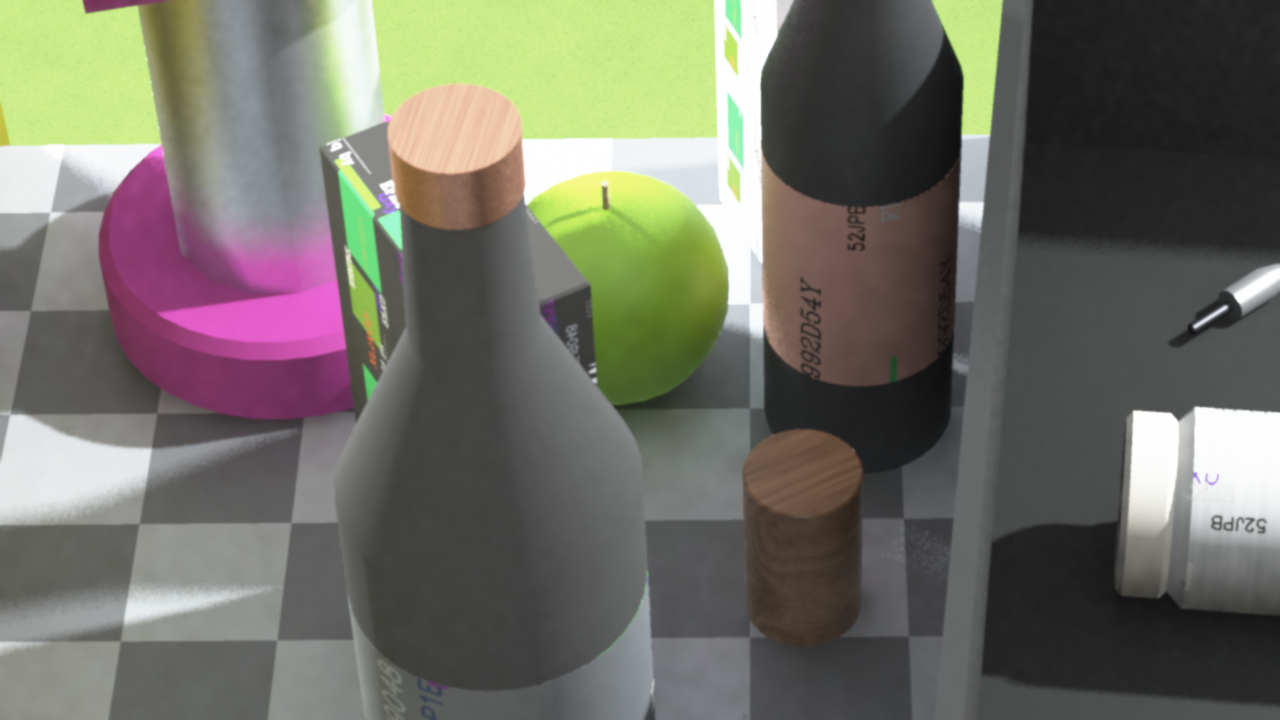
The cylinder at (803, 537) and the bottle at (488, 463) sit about 22 cm from each other.
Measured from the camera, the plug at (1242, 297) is 116 cm away.
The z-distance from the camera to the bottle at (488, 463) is 84 cm.
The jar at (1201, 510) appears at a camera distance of 104 cm.
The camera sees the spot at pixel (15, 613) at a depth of 110 cm.
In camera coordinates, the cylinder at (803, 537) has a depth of 104 cm.
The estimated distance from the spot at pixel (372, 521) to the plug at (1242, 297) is 40 cm.
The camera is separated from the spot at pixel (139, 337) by 115 cm.
